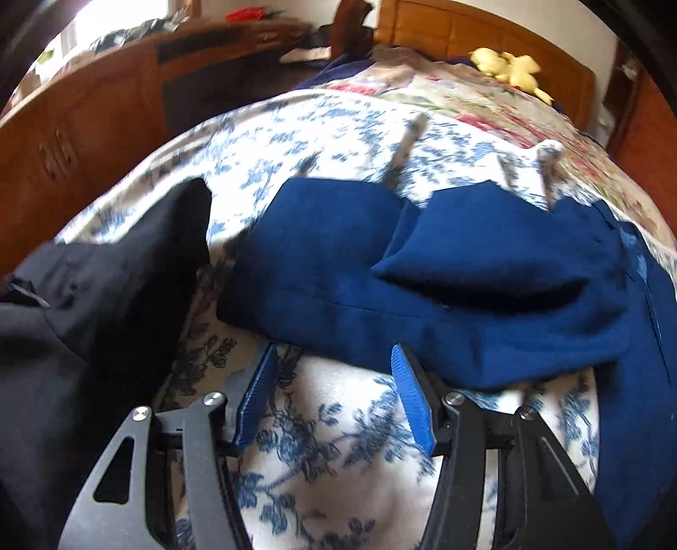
**Which is nearer in depth, the spot at column 511, row 181 or the spot at column 524, row 283?**
The spot at column 524, row 283

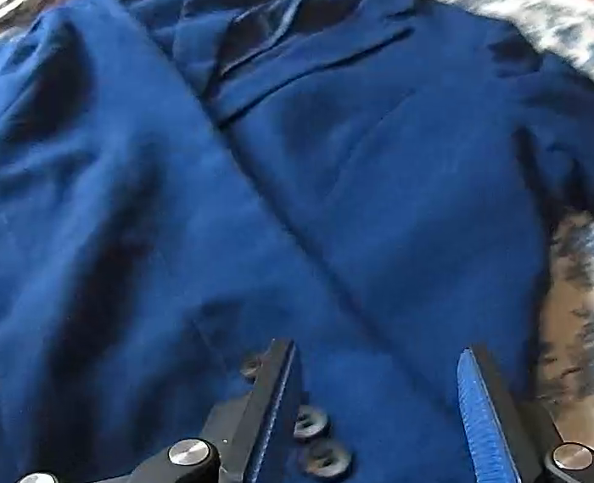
**Which is nearer in depth, the spot at column 383, row 137 or the spot at column 16, row 269?**
The spot at column 16, row 269

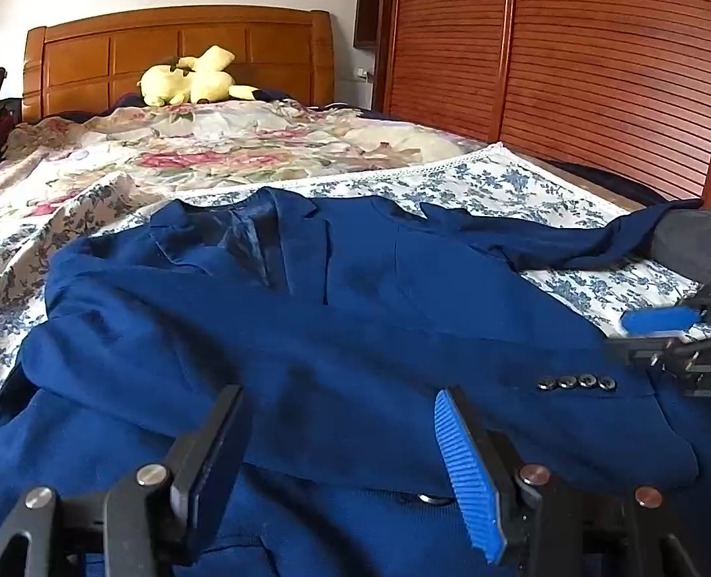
**Which is nearer in depth, the spot at column 163, row 135 or the spot at column 161, row 513?**
The spot at column 161, row 513

